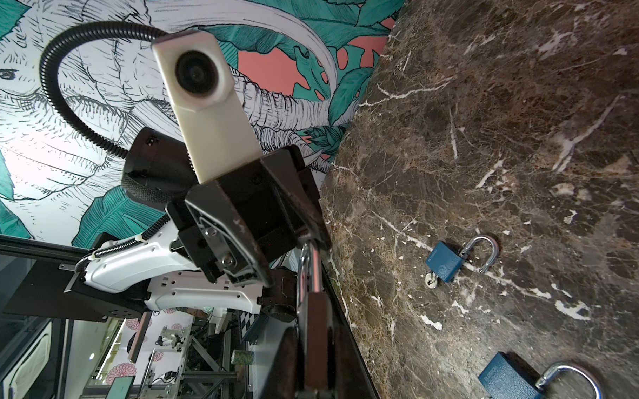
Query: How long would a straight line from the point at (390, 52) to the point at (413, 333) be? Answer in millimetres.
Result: 558
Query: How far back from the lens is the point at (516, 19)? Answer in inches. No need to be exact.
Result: 13
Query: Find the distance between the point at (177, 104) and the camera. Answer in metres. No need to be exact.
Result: 0.13
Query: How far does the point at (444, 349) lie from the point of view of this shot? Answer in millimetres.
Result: 281
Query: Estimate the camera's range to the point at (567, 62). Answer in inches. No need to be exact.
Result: 10
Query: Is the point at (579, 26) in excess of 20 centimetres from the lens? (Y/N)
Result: Y
